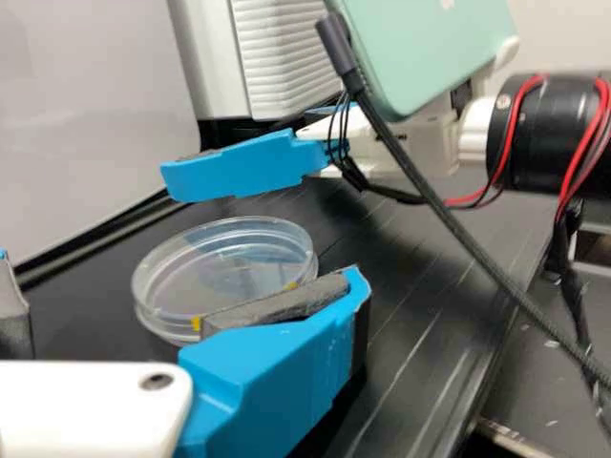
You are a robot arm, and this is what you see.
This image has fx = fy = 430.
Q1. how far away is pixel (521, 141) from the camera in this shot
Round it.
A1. Approx. 21 centimetres

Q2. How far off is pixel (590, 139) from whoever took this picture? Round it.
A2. Approx. 19 centimetres

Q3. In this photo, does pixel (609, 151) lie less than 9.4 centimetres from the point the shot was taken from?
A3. No

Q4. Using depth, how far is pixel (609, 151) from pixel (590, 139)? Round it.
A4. Approx. 1 centimetre

